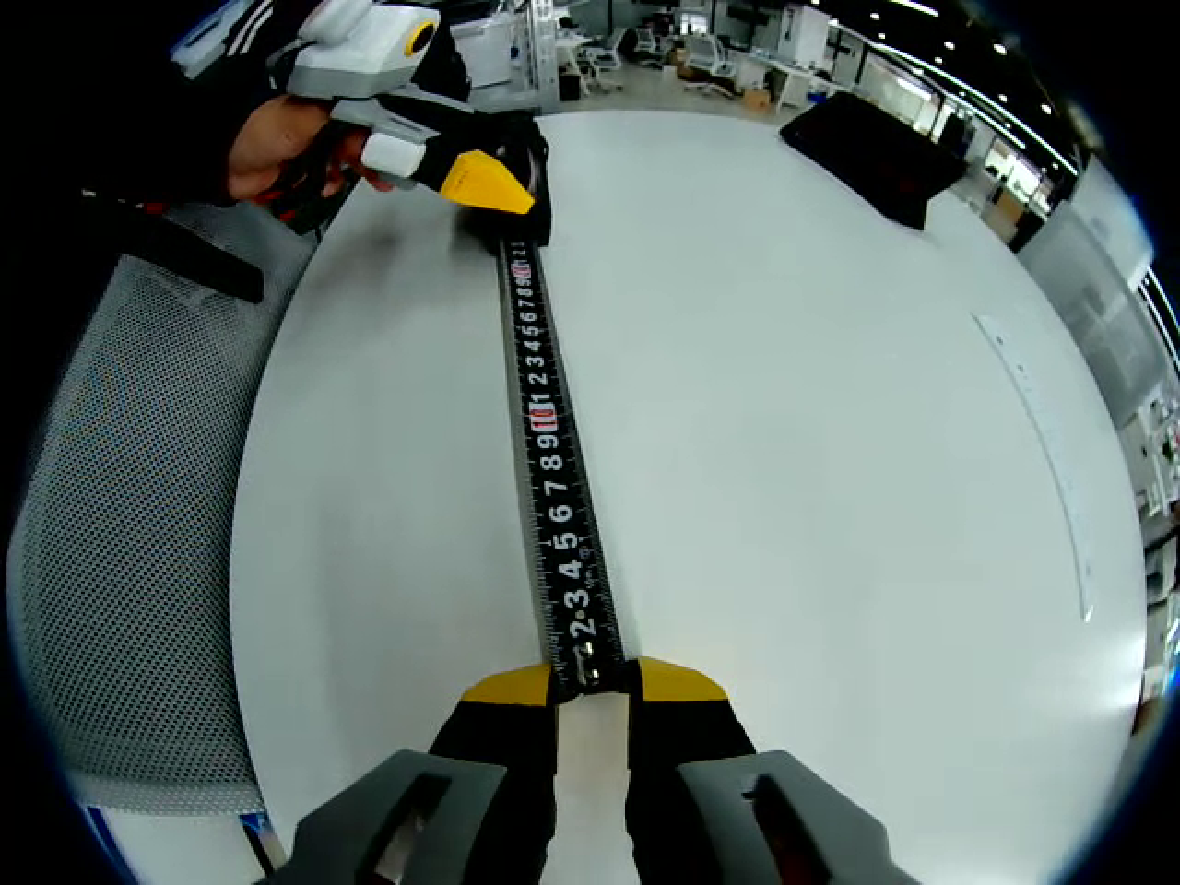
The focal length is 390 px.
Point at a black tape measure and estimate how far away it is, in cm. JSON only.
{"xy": [572, 579], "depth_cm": 11.6}
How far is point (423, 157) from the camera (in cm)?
14.0
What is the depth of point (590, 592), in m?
0.115
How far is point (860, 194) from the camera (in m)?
0.273
